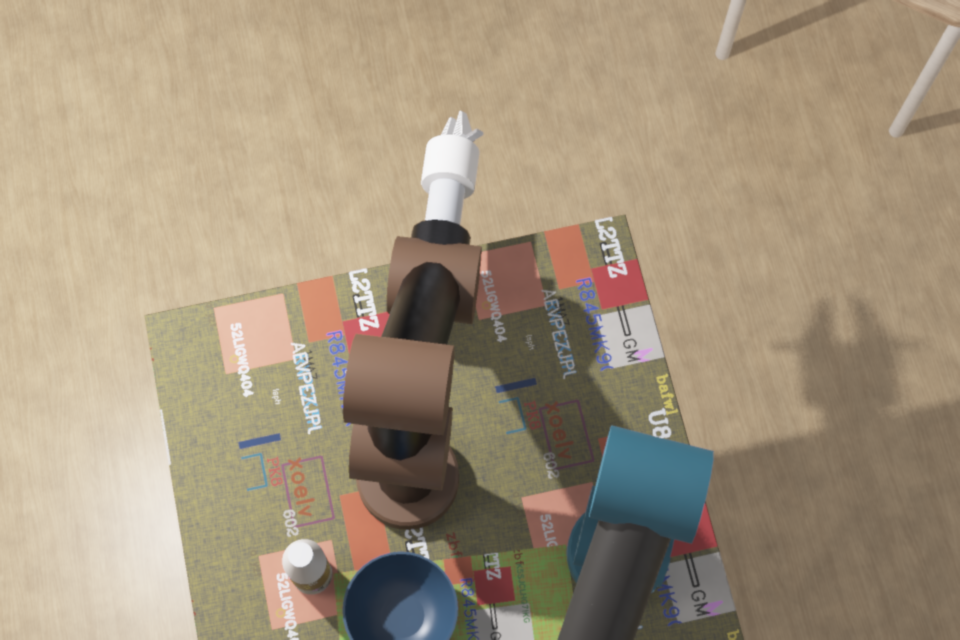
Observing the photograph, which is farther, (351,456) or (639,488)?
(351,456)

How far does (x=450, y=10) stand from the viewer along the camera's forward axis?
315.8cm

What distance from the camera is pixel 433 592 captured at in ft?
6.55

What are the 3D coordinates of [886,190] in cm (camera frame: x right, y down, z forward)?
(80.0, -25.5, 302.8)

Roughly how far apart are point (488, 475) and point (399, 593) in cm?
19.7

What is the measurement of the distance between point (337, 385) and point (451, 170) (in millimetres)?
332

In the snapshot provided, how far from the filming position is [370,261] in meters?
2.98

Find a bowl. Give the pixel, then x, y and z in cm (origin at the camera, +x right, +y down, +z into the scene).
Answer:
(400, 600), at (-10.4, 36.5, 200.2)

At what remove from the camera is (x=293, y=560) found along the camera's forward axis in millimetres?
1883

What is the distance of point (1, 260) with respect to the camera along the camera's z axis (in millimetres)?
2976

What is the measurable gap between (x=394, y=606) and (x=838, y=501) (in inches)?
44.40

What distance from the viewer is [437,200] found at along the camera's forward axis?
6.741 feet

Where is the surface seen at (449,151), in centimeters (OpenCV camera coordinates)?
(-4.1, -22.7, 207.3)

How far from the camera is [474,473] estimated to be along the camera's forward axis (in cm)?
206.3

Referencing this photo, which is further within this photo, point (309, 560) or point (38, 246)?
point (38, 246)

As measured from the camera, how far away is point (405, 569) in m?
2.00

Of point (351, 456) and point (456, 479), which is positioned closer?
point (351, 456)

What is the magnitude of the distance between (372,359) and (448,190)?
0.42 metres
